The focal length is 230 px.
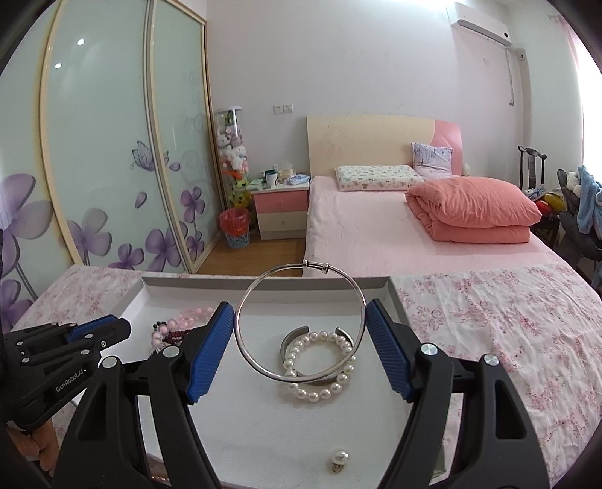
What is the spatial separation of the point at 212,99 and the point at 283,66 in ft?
2.363

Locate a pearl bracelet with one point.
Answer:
(320, 393)

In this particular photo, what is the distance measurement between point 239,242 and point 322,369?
178.4 centimetres

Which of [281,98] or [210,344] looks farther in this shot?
[281,98]

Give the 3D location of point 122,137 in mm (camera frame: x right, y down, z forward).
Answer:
(-952, -572, 866)

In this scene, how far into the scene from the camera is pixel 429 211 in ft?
3.323

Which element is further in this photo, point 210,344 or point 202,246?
point 202,246

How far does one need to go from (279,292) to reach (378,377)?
13.9 centimetres

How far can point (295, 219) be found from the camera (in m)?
1.864

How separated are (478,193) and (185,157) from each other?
1.864 m

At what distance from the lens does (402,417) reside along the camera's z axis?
12.7 cm

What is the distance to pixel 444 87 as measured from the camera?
1488 mm

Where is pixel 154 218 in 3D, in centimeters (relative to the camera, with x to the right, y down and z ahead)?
(-89.4, -15.9, 121.8)

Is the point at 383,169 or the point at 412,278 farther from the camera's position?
the point at 383,169

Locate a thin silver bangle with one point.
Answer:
(240,340)

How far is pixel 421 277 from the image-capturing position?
280mm

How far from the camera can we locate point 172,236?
1.399 metres

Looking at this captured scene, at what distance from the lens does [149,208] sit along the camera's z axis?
3.814 ft

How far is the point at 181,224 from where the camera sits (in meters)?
1.477

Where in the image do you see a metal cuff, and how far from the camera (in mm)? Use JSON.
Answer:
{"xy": [289, 336], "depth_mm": 206}
